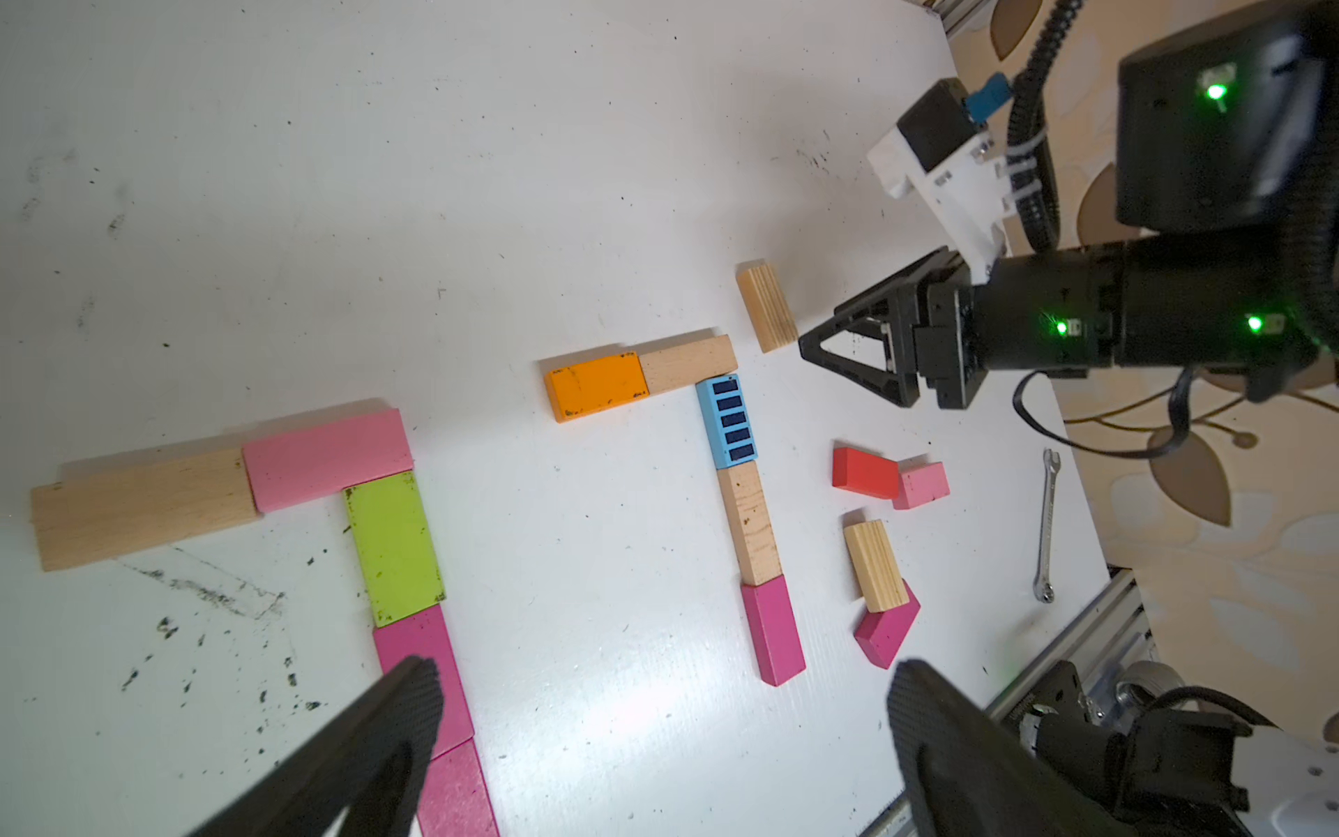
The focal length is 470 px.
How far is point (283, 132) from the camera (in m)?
0.236
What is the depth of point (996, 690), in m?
0.421
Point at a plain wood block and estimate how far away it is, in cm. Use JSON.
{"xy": [145, 508], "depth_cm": 18.0}
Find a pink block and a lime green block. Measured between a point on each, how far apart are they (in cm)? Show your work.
Pink block: pixel (326, 457), depth: about 20.8 cm
Lime green block: pixel (395, 546), depth: about 21.5 cm
Difference in the image plane: about 4.7 cm
Depth difference = 21.5 - 20.8 = 0.7 cm
Total distance = sqrt(difference in the image plane^2 + depth difference^2) = sqrt(4.7^2 + 0.7^2) = 4.8 cm
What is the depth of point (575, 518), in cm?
27.0
